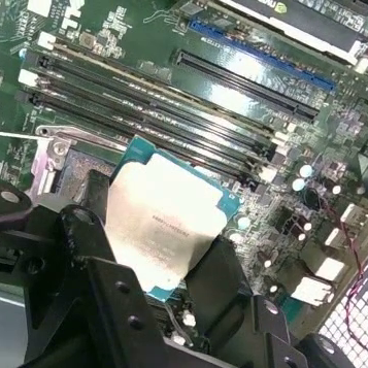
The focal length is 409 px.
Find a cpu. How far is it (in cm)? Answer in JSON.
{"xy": [161, 229], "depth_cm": 14.6}
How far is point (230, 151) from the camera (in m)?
0.25
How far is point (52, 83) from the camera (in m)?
0.23
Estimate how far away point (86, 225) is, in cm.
10.8
